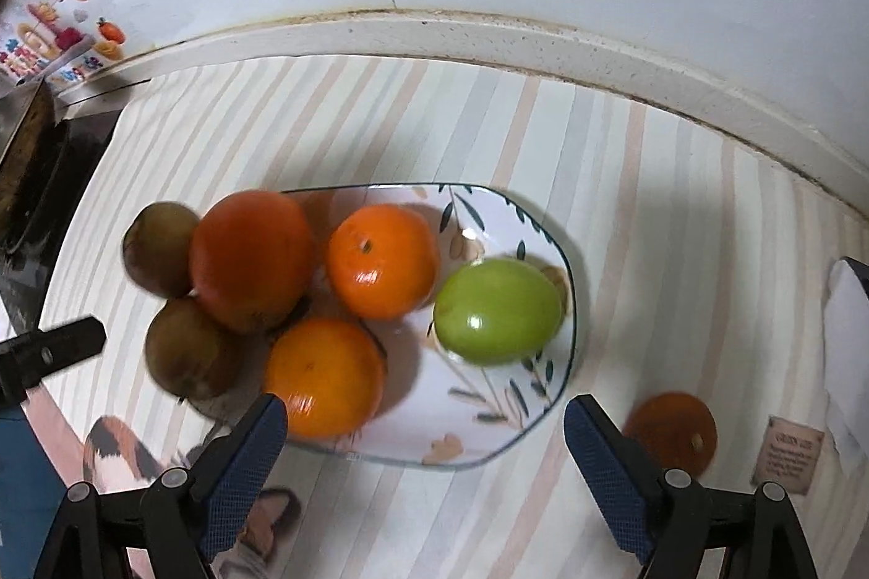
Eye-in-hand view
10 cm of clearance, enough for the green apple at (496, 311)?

yes

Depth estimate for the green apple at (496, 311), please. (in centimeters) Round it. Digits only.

17

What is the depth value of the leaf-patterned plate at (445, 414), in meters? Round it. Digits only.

0.20

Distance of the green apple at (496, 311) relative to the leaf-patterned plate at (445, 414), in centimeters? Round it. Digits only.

7

